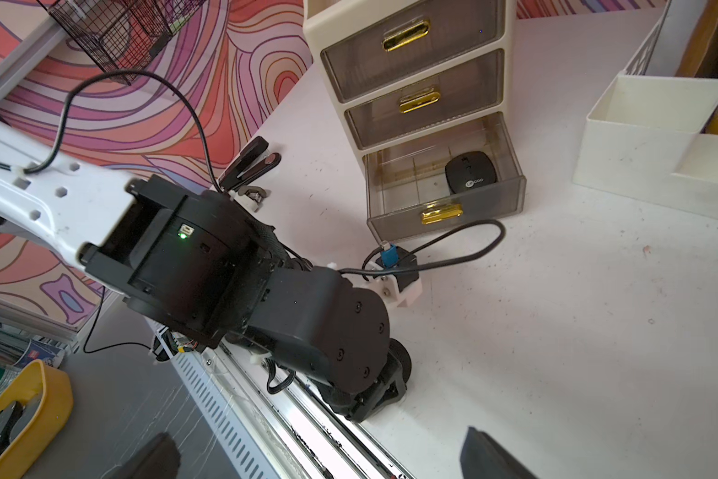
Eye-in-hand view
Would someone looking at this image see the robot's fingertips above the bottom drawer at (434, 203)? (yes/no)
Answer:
No
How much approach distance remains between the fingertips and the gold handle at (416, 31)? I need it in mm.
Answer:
344mm
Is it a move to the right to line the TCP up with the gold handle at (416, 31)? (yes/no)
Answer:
Yes
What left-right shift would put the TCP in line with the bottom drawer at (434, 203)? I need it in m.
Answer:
Right by 0.140m
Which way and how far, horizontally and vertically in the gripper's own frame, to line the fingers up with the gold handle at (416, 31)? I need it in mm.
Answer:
Right by 97mm, then up by 158mm
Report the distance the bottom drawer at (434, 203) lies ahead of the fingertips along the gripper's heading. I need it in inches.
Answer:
13.1in
